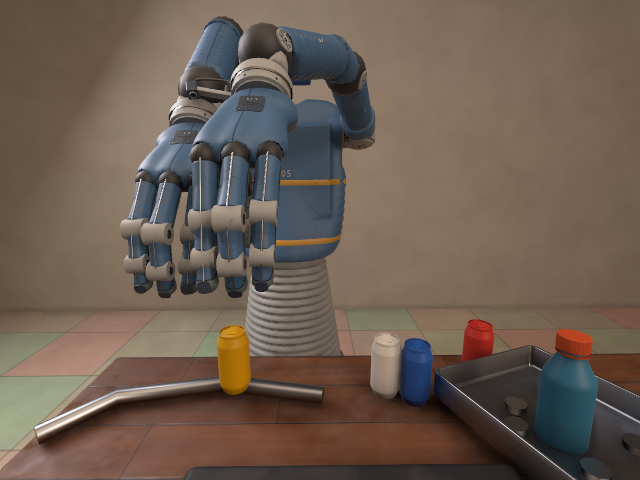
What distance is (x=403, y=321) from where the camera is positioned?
248.3cm

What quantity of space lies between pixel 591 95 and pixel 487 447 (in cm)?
289.7

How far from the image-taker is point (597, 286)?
8.759 ft

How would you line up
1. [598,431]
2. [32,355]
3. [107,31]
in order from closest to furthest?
[598,431] → [32,355] → [107,31]

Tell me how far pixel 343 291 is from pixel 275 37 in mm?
2307

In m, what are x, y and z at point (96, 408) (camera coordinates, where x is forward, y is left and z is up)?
(0.455, 0.307, -0.231)

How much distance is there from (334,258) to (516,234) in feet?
4.671

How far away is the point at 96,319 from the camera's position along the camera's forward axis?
8.309 feet

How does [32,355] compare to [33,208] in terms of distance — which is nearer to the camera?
[32,355]

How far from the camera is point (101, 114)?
2.353 metres

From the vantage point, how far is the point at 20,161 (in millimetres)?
2419

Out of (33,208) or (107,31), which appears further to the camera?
(33,208)

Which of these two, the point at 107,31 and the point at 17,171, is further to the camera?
the point at 17,171

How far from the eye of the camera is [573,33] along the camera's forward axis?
2266mm

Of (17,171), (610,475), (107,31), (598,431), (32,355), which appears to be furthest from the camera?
(17,171)

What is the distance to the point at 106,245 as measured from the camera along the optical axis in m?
2.561

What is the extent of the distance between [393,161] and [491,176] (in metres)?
0.746

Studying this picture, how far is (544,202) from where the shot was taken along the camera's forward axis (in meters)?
2.518

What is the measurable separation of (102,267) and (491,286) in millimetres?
3090

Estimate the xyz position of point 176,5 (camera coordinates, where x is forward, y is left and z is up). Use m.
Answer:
(2.208, 0.957, 1.564)

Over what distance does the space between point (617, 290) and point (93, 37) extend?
4348mm

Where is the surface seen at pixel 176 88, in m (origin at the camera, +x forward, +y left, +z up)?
(2.320, 1.005, 1.061)

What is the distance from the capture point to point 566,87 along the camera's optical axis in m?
2.341
